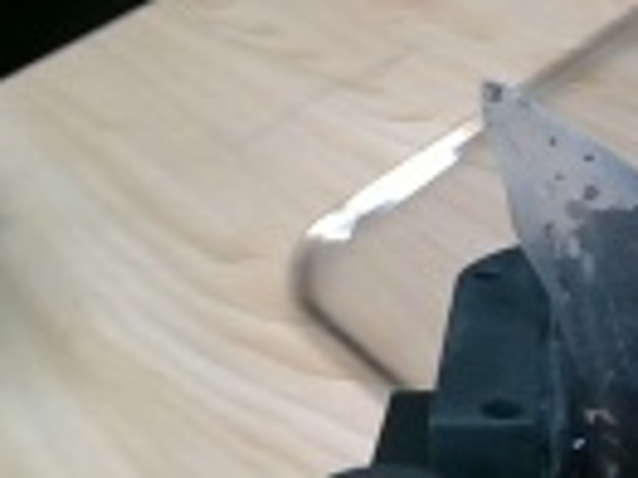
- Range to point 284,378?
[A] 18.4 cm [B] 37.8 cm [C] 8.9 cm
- B
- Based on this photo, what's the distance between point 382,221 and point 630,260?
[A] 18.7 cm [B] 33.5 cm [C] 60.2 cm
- B
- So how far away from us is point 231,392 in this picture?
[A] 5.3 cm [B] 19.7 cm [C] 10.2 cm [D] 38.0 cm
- D
